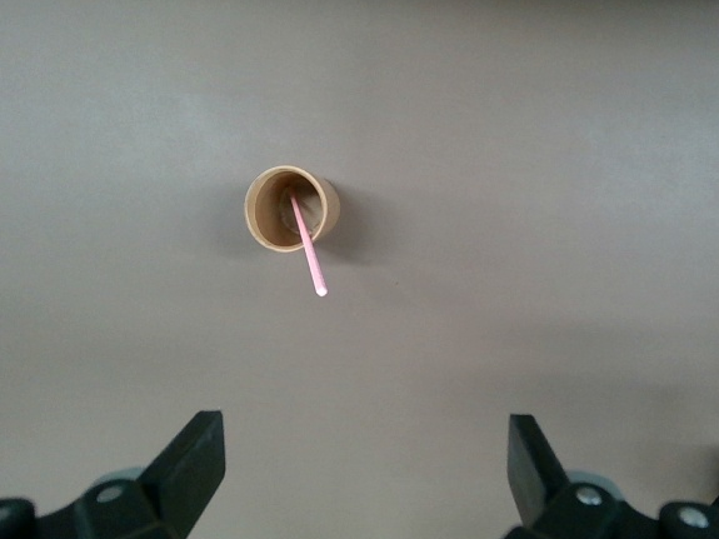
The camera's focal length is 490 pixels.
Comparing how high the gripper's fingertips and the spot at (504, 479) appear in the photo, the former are higher.
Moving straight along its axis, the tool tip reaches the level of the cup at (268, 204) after 37 cm.
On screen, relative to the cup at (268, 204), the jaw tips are lower.
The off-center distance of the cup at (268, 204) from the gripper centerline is 13 cm to the left.
